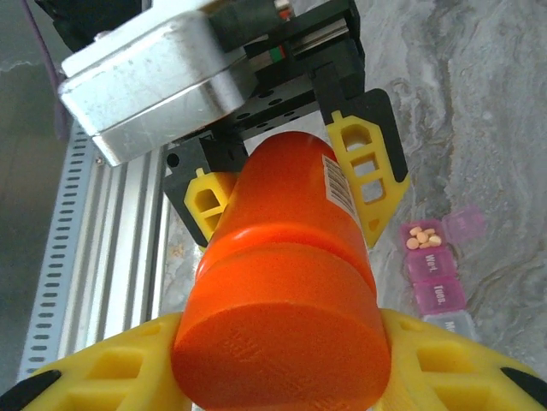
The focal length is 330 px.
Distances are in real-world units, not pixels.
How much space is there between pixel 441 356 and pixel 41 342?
1.378 ft

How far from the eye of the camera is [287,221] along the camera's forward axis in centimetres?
8.3

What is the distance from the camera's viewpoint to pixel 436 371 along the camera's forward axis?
0.07 meters

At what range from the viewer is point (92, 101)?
78mm

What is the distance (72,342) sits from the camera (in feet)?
1.15

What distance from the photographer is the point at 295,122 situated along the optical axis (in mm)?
402

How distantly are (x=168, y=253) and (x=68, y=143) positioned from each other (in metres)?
0.22

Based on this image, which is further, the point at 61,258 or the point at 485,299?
the point at 61,258

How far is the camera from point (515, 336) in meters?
0.30

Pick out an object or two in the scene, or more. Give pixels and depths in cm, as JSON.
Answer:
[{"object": "pill box", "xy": [437, 282], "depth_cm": 30.1}]

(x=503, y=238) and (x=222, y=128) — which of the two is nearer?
(x=222, y=128)

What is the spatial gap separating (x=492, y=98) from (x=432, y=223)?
0.573 feet

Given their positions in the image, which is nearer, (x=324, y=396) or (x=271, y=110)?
(x=324, y=396)

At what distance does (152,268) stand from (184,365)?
321mm

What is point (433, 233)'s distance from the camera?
328 millimetres

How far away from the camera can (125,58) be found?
0.241ft

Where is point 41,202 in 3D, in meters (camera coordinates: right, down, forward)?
(-0.293, -0.004, 0.415)

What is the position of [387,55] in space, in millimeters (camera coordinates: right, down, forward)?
(142, -189, 416)
